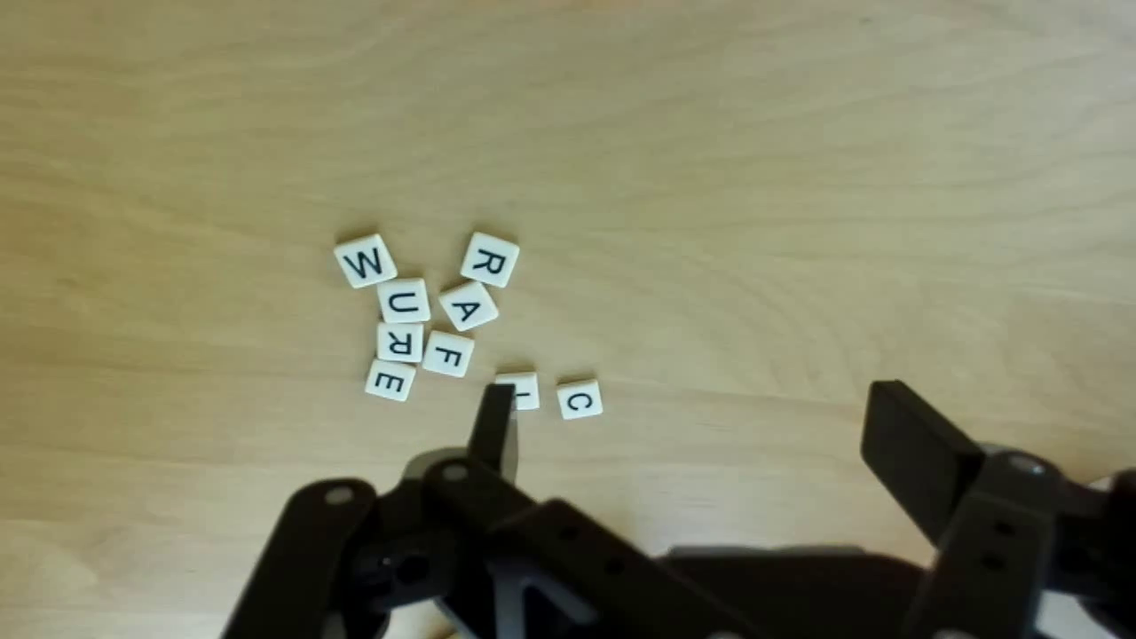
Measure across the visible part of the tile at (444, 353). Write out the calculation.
Physical size: about 1.9 cm
Opposite edges: (426, 348), (469, 360)
Apparent size = sqrt((469 - 426)^2 + (360 - 348)^2) = 45 px
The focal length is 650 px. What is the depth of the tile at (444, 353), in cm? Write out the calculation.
Distance = focal length * physical size / apparent size = 650 * 1.9 / 45 = 27.4 cm
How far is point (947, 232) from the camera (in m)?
0.265
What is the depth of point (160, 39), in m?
0.208
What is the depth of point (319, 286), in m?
0.260
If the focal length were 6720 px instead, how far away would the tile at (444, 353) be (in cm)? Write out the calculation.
Distance = focal length * physical size / apparent size = 6720 * 1.9 / 45 = 283.7 cm
